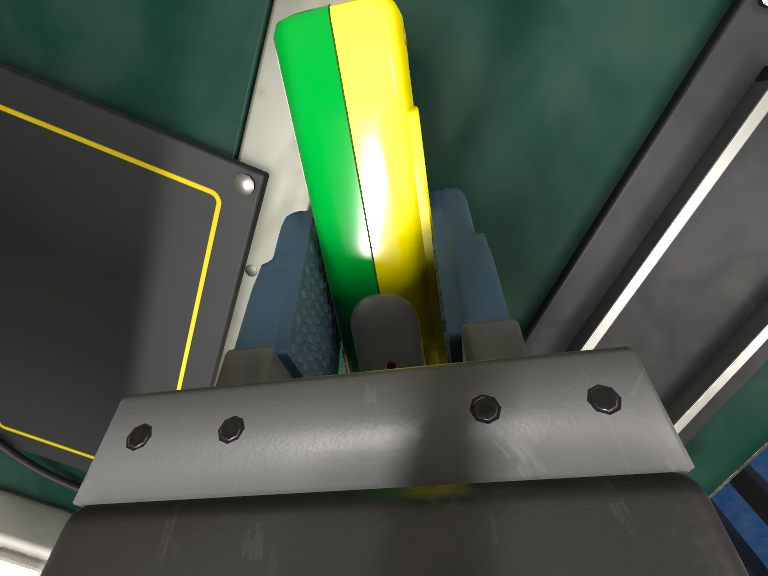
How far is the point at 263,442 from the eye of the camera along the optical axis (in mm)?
64

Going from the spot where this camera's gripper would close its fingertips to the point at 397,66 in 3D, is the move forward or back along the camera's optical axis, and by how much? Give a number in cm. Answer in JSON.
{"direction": "back", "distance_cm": 3.8}

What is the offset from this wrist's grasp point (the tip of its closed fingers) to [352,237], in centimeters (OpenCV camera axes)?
(-0.8, 0.1, -2.4)

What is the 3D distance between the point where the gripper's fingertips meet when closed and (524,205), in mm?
94

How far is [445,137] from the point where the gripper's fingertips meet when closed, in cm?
7.9

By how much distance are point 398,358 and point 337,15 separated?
9.0 centimetres

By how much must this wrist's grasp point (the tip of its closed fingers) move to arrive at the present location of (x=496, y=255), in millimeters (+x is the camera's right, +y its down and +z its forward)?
(59, -2, 68)

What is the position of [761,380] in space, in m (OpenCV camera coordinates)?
(0.211, 0.052, 0.215)

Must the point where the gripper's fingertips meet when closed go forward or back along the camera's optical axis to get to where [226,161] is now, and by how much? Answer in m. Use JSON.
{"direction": "forward", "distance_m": 0.053}

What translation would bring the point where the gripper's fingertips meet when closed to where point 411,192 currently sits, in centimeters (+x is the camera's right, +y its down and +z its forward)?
(0.8, -1.1, -2.9)

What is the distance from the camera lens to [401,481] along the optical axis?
56 mm

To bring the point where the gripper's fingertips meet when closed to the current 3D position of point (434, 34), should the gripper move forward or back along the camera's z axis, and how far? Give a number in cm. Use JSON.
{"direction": "forward", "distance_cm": 3.3}

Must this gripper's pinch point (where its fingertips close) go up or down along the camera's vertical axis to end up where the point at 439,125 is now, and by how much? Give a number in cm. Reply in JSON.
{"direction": "up", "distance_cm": 6.0}

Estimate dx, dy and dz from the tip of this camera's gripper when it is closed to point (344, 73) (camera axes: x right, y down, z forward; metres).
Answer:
(-0.009, -0.037, -0.038)

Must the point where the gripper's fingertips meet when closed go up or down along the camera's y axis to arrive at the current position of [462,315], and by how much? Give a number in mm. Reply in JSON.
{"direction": "down", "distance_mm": 20}

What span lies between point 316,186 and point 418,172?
0.027m

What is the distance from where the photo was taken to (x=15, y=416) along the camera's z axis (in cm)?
25.9

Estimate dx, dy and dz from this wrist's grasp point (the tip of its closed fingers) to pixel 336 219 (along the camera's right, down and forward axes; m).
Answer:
(-0.012, -0.004, -0.026)

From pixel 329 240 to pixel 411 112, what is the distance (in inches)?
1.56

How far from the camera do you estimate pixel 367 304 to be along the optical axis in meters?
0.111
